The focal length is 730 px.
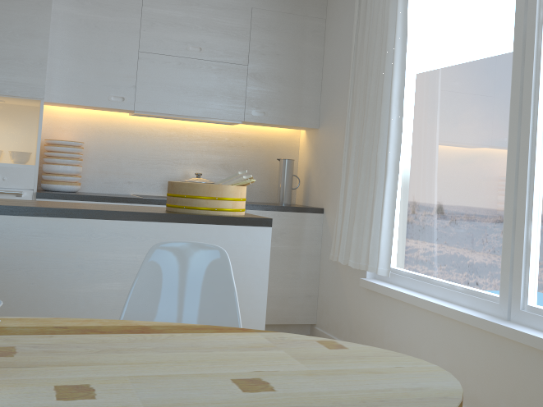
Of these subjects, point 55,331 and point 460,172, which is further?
point 460,172

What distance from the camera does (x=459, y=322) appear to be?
12.0ft

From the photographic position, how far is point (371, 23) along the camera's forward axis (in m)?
4.62

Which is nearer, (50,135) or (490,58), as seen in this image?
(490,58)

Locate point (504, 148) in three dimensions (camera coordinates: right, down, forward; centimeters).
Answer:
(115, -27, 353)

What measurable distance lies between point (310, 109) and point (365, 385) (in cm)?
419

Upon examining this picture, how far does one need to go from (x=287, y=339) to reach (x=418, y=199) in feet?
8.53

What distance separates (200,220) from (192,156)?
246 centimetres

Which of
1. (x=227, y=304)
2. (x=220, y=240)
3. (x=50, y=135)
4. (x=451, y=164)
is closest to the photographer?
(x=227, y=304)

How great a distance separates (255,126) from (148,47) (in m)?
1.13

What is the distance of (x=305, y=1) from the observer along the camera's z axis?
5.46 m

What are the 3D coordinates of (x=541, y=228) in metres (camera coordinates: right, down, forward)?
(1.22, 0.11, 3.25)

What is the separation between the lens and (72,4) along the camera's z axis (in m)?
4.91

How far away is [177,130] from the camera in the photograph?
5.58m

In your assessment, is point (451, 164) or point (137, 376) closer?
point (137, 376)

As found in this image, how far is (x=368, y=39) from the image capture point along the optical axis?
464 cm

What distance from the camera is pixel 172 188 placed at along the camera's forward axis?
11.1 feet

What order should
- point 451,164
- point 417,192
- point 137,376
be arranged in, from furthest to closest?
point 417,192
point 451,164
point 137,376

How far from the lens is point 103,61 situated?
500 centimetres

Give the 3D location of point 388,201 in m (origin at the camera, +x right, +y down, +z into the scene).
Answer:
(0.69, -0.01, 4.30)

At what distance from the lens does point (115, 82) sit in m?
5.03

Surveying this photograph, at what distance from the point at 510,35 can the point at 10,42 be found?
10.0ft

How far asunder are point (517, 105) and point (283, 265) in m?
2.37
